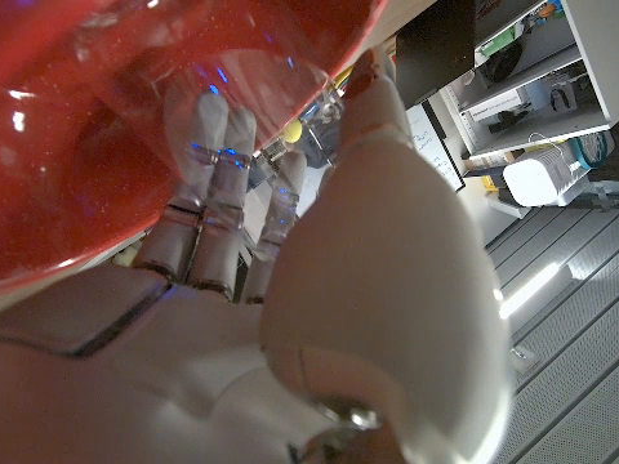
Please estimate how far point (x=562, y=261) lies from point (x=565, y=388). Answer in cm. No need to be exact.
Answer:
94 cm
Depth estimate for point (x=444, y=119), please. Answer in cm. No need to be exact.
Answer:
218 cm
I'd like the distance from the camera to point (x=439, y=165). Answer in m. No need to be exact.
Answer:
2.07 m
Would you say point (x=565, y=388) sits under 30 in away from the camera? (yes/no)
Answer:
No
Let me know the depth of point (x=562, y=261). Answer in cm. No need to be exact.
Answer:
192 cm
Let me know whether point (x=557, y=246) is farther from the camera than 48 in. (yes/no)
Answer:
Yes
